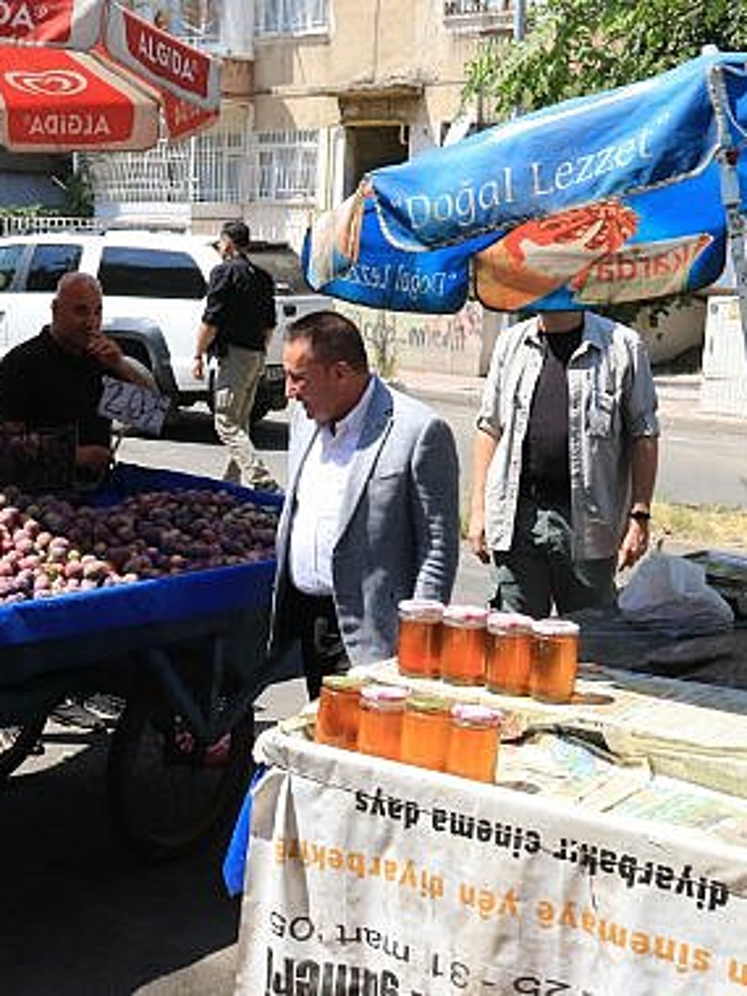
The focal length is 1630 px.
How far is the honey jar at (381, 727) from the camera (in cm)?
368.6
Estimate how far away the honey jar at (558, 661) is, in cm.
410.9
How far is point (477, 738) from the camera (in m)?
3.539
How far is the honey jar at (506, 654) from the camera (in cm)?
414.8
